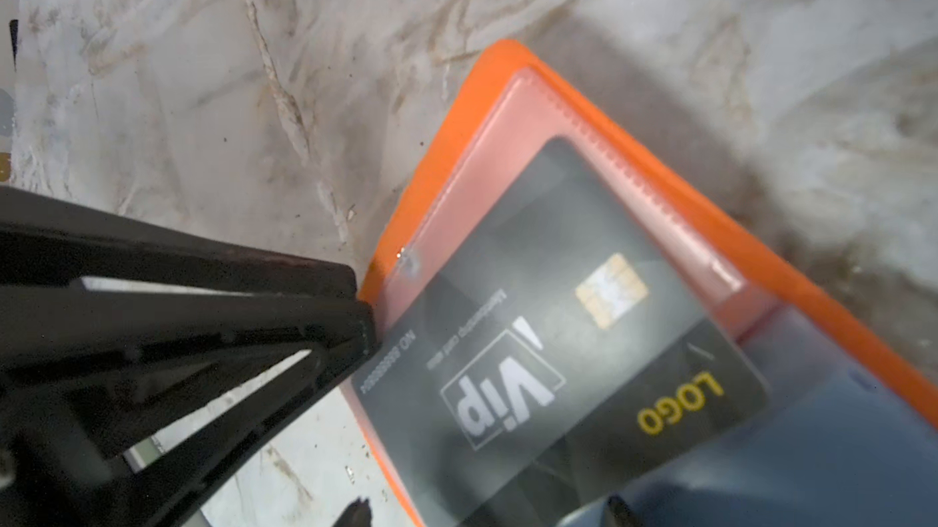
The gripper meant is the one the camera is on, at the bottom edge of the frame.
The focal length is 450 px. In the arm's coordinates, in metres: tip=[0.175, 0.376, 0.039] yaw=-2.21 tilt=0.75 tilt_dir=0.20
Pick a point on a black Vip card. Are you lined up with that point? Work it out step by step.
Black Vip card: at (555, 368)
Spot straight below the gripper: (495, 514)
Error right in the image ≈ 0.016 m
Error up in the image ≈ 0.033 m
Image right, in the arm's axes = (cos(yaw), sin(yaw)) = (cos(-2.21), sin(-2.21)) = (-0.597, -0.803)
Image up, in the arm's axes = (-sin(yaw), cos(yaw)) = (0.803, -0.597)
Move = error right × image right + error up × image up = 0.016 × (-0.597, -0.803) + 0.033 × (0.803, -0.597) = (0.017, -0.033) m
New position = tip + move = (0.175, 0.376) + (0.017, -0.033) = (0.192, 0.343) m
Distance to move = √(0.017² + (-0.033)²) = 0.037 m
Lined up (within 0.02 m)? 0.037 ≥ 0.02, so no
